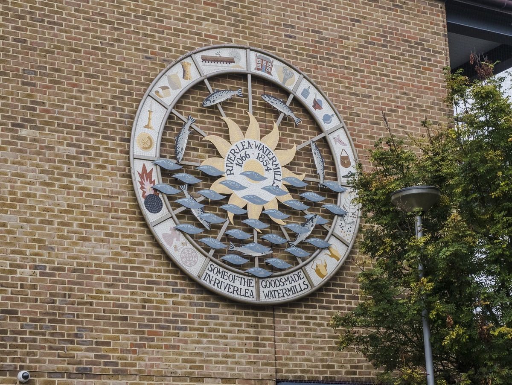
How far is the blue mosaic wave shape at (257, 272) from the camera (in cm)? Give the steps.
Edge pixels: (247, 269), (270, 275)
Real size ≈ 33.3 cm
Size in pixels = √((270 - 247)² + (275 - 269)²) = 24 px
Focal length ≈ 800 px
Distance from the camera = focal length · real size / size in pixels = 800 · 33.3 / 24 = 1110.0 cm
